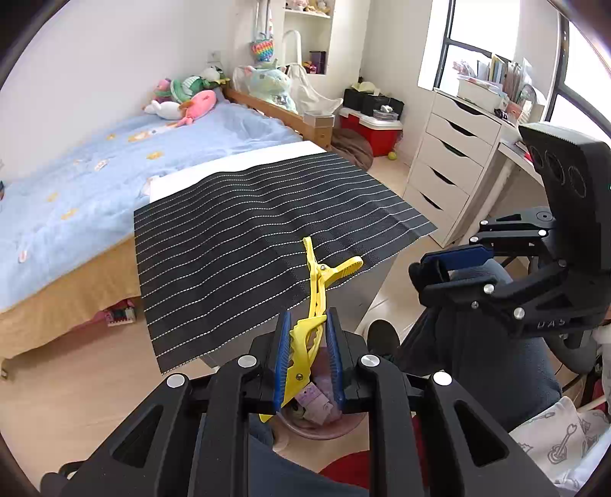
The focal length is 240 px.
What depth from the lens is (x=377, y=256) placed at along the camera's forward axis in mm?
294

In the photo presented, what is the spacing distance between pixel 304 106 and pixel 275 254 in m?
1.382

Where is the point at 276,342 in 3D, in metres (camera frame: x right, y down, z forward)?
(-0.013, 0.034, 0.091)

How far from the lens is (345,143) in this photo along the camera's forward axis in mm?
1438

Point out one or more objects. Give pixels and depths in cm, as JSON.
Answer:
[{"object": "black striped cloth", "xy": [259, 228], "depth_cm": 30.2}, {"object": "black shoe", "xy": [382, 336], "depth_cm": 68.0}, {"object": "pink waste bin", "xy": [320, 424], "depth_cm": 49.4}, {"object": "yellow plastic clip", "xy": [314, 302], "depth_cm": 12.1}]

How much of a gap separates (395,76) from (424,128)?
2.979 feet

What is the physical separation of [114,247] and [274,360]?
57.4cm

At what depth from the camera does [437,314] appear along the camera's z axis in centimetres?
31.8

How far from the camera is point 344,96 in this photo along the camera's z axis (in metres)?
1.466

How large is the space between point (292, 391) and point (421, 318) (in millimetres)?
349

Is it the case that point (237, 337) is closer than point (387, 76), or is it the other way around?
point (237, 337)

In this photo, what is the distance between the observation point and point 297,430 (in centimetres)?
36.4

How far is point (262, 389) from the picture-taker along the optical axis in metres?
0.069

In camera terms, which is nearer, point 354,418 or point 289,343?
point 289,343

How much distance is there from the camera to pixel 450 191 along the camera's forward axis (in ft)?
2.921

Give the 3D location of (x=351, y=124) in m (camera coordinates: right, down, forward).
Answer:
(0.317, -0.986, 1.507)

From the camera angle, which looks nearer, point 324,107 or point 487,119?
point 487,119

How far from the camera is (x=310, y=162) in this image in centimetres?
45.0
